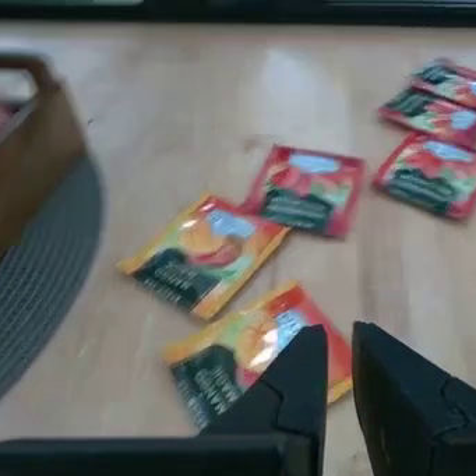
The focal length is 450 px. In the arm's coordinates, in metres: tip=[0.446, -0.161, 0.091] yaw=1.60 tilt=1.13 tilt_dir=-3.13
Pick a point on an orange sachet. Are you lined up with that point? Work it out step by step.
Orange sachet: at (240, 349)
Going straight down, the gripper lands at: (308, 472)
Error right in the picture ≈ -0.030 m
Error up in the picture ≈ 0.053 m
Picture right, in the arm's axes = (cos(yaw), sin(yaw)) = (cos(1.60), sin(1.60)) = (-0.029, 1.000)
Picture up, in the arm's axes = (-sin(yaw), cos(yaw)) = (-1.000, -0.029)
Move = error right · picture right + error up · picture up = -0.030 · (-0.029, 1.000) + 0.053 · (-1.000, -0.029) = (-0.052, -0.032) m
Goal = tip + move = (0.446, -0.161) + (-0.052, -0.032) = (0.394, -0.193) m
Length of the move = √((-0.052)² + (-0.032)²) = 0.061 m
Lined up (within 0.02 m)? 0.061 ≥ 0.02, so no
